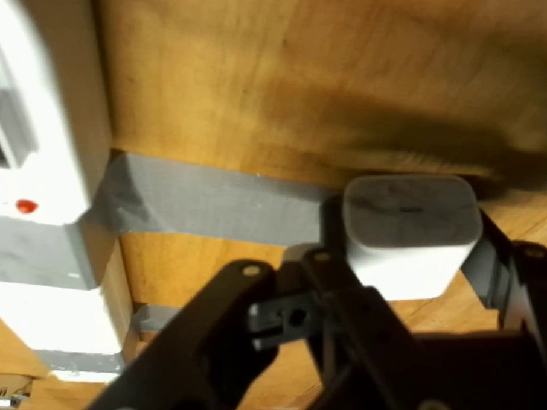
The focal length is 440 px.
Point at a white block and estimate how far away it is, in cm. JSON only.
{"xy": [412, 218], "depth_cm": 14.1}
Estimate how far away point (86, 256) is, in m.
0.145
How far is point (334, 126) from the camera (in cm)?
13.4
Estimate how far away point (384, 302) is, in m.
0.096
